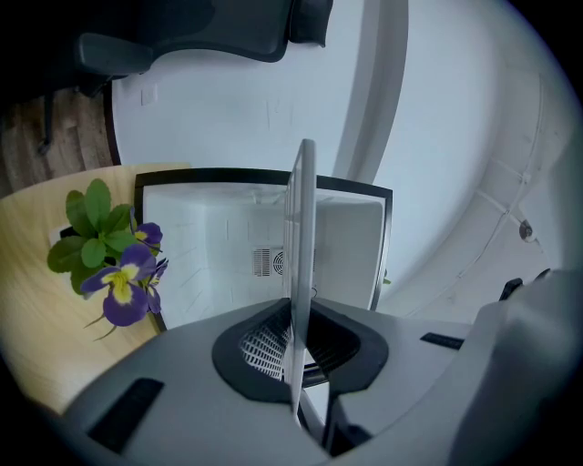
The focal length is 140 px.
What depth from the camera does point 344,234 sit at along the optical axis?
34.1 centimetres

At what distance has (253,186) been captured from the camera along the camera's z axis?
0.180m

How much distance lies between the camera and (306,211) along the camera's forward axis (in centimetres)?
8.5

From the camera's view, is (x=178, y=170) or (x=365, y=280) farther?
(x=365, y=280)

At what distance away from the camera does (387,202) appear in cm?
23.8

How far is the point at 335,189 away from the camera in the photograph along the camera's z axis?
207 mm

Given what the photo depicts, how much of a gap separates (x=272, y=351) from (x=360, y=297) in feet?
0.880

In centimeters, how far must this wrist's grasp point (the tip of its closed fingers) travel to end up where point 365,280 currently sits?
22.6

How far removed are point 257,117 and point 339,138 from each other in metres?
0.396

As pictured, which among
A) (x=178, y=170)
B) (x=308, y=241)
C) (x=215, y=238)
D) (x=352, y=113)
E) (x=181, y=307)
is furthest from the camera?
(x=352, y=113)

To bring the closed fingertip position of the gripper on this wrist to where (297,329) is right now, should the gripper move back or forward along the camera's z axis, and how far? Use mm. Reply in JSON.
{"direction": "back", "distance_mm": 24}

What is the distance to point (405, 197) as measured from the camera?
0.707 meters

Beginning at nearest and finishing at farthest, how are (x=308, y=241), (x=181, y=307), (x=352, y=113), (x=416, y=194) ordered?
1. (x=308, y=241)
2. (x=181, y=307)
3. (x=352, y=113)
4. (x=416, y=194)

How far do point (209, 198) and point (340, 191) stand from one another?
24.0 centimetres

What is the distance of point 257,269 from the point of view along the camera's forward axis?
39.9 centimetres

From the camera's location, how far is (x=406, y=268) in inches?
50.48

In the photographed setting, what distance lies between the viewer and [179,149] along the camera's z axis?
1.538 feet

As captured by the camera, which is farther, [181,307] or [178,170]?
[181,307]

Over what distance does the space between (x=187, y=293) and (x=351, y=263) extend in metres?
0.387

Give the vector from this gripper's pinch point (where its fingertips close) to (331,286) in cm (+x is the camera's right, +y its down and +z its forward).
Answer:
(10.9, 11.0, 28.2)

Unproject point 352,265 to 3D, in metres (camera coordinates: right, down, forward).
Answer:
(0.144, 0.079, 0.311)

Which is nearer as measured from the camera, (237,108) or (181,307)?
(181,307)

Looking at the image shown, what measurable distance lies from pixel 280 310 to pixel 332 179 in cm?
19.4

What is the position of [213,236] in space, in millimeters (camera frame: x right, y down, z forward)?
(-219, 10, 352)

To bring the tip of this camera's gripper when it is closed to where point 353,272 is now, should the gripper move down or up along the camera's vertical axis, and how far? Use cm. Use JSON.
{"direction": "down", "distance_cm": 4.3}

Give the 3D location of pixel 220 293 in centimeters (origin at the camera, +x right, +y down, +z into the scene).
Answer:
(-22.0, 18.8, 37.4)

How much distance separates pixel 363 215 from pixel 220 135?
63.9cm
